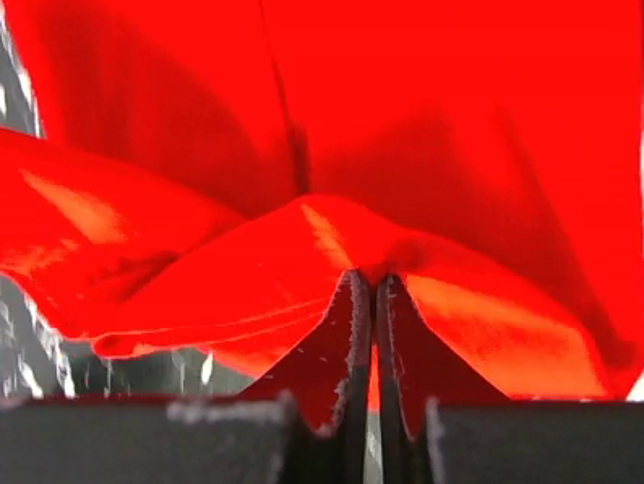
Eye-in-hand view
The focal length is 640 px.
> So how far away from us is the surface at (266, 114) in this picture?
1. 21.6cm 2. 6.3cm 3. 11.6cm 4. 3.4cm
1. 21.6cm
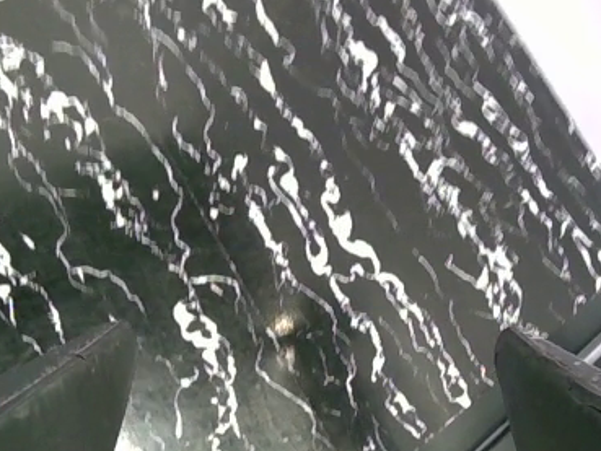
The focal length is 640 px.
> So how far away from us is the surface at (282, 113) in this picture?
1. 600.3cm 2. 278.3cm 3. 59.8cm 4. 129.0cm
3. 59.8cm
